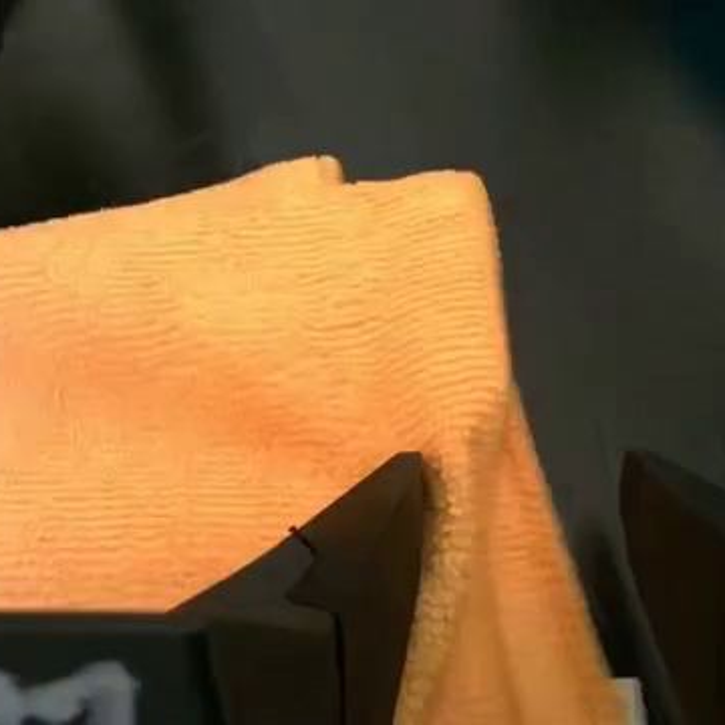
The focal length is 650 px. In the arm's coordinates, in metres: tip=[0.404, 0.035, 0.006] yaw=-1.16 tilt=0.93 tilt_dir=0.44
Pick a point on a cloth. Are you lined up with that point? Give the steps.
Cloth: pixel (156, 421)
Going straight down, the gripper lands at: (519, 495)
Offset right in the picture ~ -0.071 m
Offset up in the picture ~ 0.017 m
Picture right, in the arm's axes = (cos(yaw), sin(yaw)) = (cos(-1.16), sin(-1.16)) = (0.399, -0.917)
Picture up, in the arm's axes = (-sin(yaw), cos(yaw)) = (0.917, 0.399)
Move = offset right * picture right + offset up * picture up = -0.071 * (0.399, -0.917) + 0.017 * (0.917, 0.399) = (-0.013, 0.072) m
Goal = tip + move = (0.404, 0.035) + (-0.013, 0.072) = (0.391, 0.107) m
Distance to move = sqrt((-0.013)**2 + 0.072**2) = 0.073 m
Lined up (within 0.02 m)? 0.073 >= 0.02, so no
